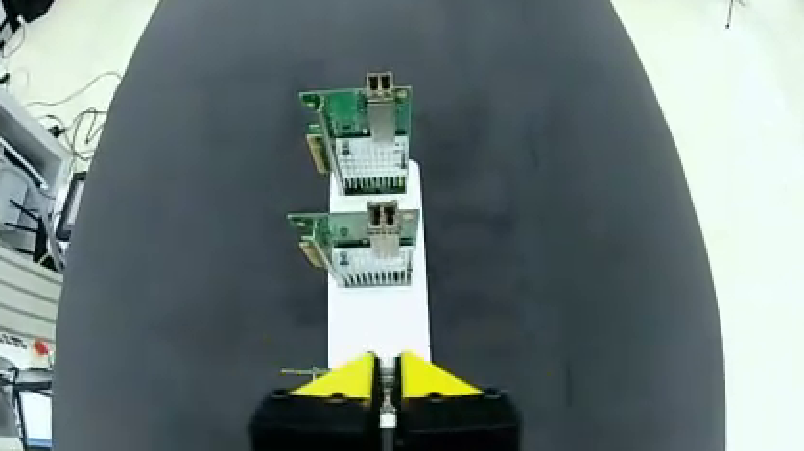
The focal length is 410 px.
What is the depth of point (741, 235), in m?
1.142
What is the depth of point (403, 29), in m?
0.437
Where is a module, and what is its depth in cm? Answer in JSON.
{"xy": [357, 137], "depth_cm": 25.8}
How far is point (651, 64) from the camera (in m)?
1.460
